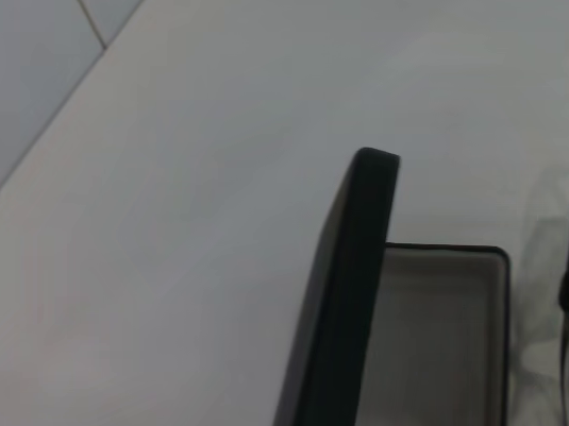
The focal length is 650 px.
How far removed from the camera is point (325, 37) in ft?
1.33

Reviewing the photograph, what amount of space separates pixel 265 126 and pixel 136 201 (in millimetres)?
82

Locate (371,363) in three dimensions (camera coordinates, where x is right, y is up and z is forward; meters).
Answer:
(0.035, -0.061, 0.261)

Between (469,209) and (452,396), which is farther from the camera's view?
(469,209)

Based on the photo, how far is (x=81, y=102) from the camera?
16.44 inches

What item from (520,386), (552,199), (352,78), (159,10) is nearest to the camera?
(520,386)

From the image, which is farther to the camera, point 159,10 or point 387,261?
point 159,10

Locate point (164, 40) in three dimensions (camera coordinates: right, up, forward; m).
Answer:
(-0.081, 0.117, 0.444)

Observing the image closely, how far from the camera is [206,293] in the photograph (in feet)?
0.99

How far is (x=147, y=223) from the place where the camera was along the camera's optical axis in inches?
13.35

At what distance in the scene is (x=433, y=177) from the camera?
31.4 cm

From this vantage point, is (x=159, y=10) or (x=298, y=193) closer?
(x=298, y=193)

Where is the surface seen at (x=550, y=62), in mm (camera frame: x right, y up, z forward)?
(140, 80, 346)

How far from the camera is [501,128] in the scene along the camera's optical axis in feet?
1.06

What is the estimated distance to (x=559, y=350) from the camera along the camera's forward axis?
24.7 centimetres

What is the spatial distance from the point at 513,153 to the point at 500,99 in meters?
0.04

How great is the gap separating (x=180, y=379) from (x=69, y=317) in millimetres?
71

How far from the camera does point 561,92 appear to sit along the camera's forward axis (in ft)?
1.08

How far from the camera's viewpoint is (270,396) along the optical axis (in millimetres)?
261

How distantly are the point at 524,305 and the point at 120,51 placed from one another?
31.3cm

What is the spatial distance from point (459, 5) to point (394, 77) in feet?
0.23

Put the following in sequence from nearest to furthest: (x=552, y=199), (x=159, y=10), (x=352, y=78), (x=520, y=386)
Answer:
(x=520, y=386)
(x=552, y=199)
(x=352, y=78)
(x=159, y=10)

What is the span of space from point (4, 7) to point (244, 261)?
0.656 ft
